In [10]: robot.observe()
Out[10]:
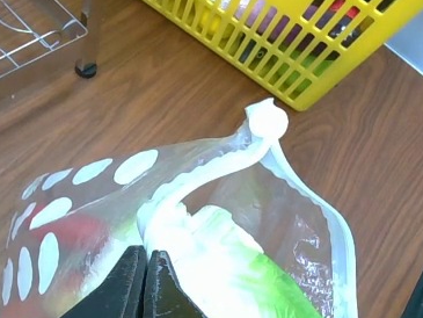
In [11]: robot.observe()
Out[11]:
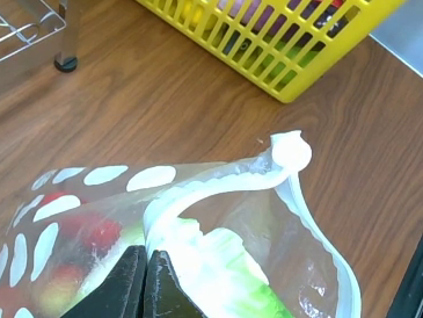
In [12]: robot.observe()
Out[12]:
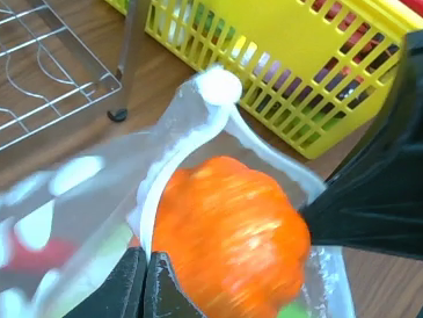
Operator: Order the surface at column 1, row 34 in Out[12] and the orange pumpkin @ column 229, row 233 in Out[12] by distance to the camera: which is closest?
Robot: the orange pumpkin @ column 229, row 233 in Out[12]
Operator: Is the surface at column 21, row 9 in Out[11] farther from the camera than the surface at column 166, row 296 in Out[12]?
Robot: yes
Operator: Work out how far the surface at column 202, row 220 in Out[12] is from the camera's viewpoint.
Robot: 7.0 inches
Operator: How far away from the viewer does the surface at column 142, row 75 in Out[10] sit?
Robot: 19.8 inches
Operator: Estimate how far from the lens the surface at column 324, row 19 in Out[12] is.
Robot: 17.2 inches
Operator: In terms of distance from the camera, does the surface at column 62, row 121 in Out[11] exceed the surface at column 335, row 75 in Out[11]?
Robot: no
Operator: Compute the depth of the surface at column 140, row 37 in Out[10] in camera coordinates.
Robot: 20.8 inches
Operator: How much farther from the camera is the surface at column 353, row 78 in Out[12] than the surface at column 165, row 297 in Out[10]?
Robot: 14.1 inches
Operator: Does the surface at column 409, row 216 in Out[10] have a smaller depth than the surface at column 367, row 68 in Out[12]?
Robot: no
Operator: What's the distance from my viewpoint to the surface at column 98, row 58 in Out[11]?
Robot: 19.0 inches
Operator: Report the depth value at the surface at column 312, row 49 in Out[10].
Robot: 18.1 inches
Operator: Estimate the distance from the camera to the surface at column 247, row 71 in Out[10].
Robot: 21.0 inches
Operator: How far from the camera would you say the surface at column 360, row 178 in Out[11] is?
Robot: 20.8 inches
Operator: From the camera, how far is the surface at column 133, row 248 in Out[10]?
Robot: 5.5 inches
